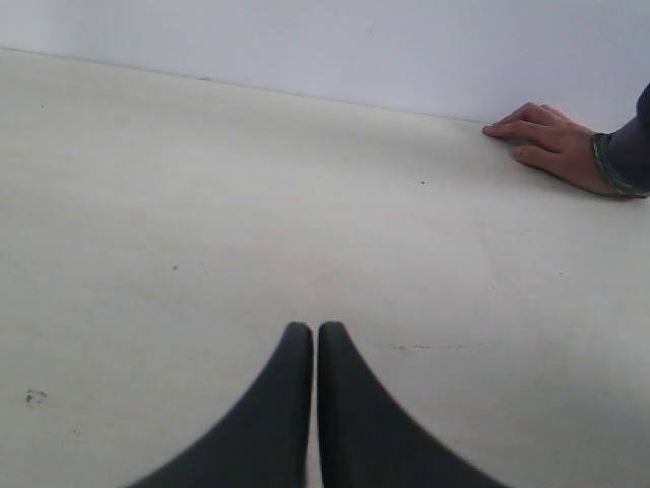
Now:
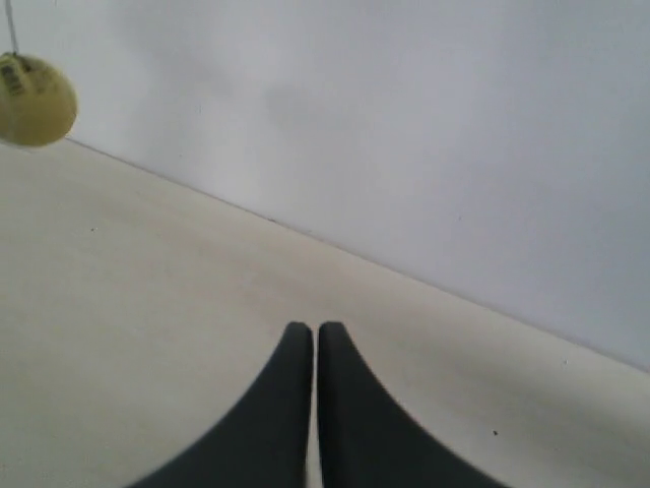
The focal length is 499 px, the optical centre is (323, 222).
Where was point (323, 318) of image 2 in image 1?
[270, 139]
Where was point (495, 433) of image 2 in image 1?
[426, 187]
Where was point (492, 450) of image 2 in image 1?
[424, 195]
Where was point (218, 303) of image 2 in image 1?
[174, 141]
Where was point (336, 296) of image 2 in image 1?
[278, 124]
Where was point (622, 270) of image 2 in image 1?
[512, 44]
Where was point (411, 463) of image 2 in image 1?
on the gripper
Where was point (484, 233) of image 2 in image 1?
[395, 40]
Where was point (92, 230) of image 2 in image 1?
[39, 107]
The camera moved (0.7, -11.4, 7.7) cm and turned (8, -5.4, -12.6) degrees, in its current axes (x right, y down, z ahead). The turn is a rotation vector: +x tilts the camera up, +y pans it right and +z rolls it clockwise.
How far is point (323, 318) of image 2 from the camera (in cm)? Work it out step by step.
In image 1: (270, 139)
Lens distortion: small
With the camera's turn undone = (270, 139) rotated by (-8, 5.4, 12.6) degrees = (329, 205)
Parallax in y = 205 − 318 = -113 px
Pixels from centre = 205 − 222 = -17 px
Depth = (focal length × move down − pixels from centre × move ahead) ÷ parallax = (499 × (-11.4) − (-17) × 7.7) ÷ (-113) = (-5688.6 − (-130.9)) ÷ (-113) = -5557.7 ÷ (-113) = 49.2 cm
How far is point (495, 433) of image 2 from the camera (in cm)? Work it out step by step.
In image 1: (426, 187)
Lens distortion: small
With the camera's turn undone = (426, 187) rotated by (-8, 5.4, 12.6) degrees = (474, 286)
Parallax in y = 286 − 433 = -147 px
Pixels from centre = 286 − 222 = 64 px
Depth = (focal length × move down − pixels from centre × move ahead) ÷ parallax = (499 × (-11.4) − 64 × 7.7) ÷ (-147) = (-5688.6 − 492.8) ÷ (-147) = -6181.4 ÷ (-147) = 42.1 cm
